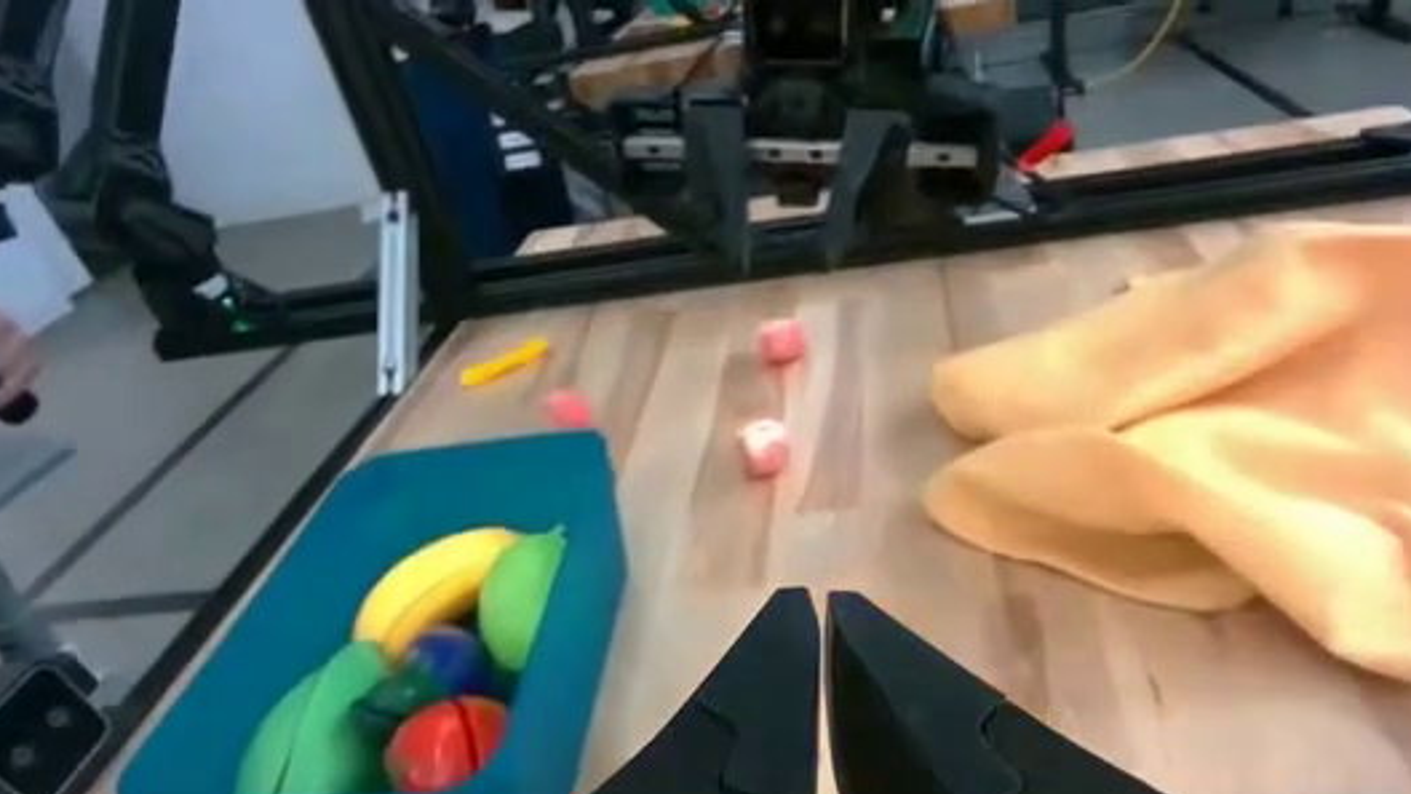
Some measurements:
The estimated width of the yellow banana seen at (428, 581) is 3.2 cm.
